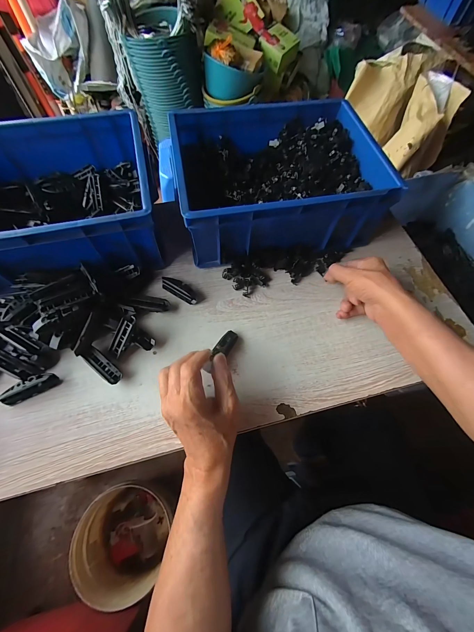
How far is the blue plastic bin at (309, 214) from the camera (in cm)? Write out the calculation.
Edges: (175, 184), (403, 184)
True size: about 41.5 cm
Apparent size = 403 - 175 = 228 px
Focal length: about 260 px
Distance from the camera = focal length * true size / apparent size = 260 * 41.5 / 228 = 47.3 cm
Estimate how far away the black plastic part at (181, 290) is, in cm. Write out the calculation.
Edges: (161, 278), (197, 300)
True size: about 6.9 cm
Apparent size = sqrt((197 - 161)^2 + (300 - 278)^2) = 42 px
Distance from the camera = focal length * true size / apparent size = 260 * 6.9 / 42 = 42.7 cm
